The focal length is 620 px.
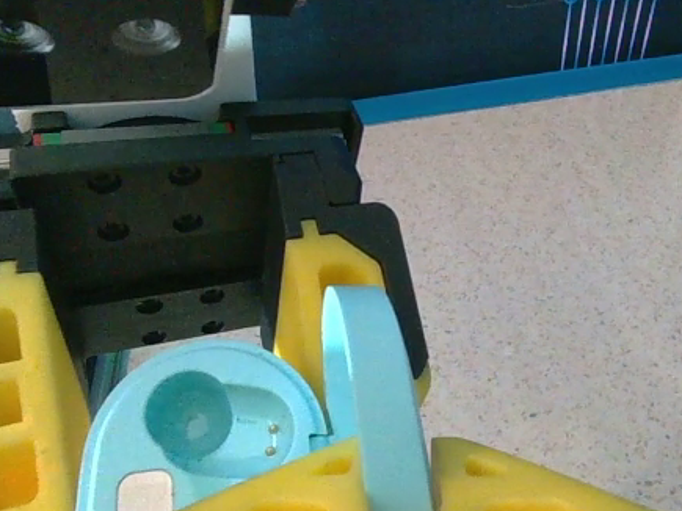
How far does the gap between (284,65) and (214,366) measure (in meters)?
0.665

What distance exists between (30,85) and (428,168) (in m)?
0.557

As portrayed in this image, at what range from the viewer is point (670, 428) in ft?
1.340

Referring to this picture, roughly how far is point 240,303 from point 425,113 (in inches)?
23.71

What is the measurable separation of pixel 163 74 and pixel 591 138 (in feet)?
2.057

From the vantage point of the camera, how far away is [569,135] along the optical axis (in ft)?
2.150

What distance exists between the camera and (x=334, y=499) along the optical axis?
71mm

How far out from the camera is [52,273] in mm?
130

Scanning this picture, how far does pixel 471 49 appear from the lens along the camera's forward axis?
73.8cm

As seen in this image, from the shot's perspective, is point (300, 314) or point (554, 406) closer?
point (300, 314)

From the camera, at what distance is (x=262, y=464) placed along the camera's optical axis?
0.108 meters

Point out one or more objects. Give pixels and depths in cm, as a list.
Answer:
- case (196, 431): 11.1 cm
- lid (367, 391): 7.8 cm

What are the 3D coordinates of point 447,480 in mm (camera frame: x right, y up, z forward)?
(13, -28, 75)

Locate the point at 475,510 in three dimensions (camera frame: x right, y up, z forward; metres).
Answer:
(0.015, -0.028, 0.067)

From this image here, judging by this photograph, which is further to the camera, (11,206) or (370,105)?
(370,105)

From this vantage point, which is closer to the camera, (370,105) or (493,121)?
(493,121)

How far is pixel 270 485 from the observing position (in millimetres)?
76

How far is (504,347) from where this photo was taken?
1.551ft
